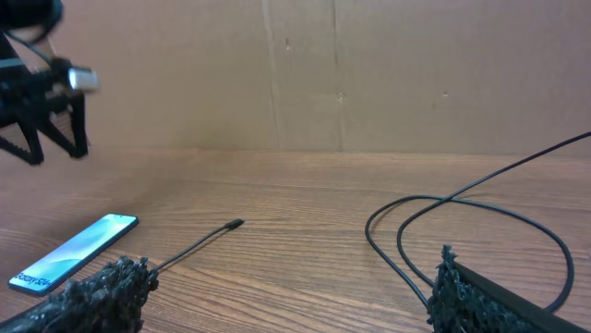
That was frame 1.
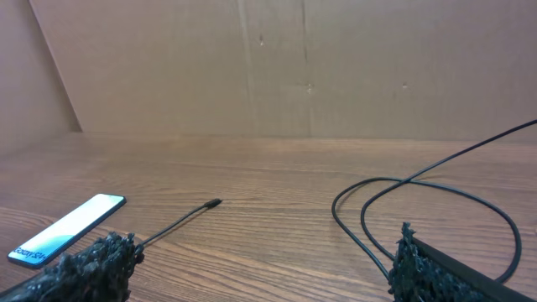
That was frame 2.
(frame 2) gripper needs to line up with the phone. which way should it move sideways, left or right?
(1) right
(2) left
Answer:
2
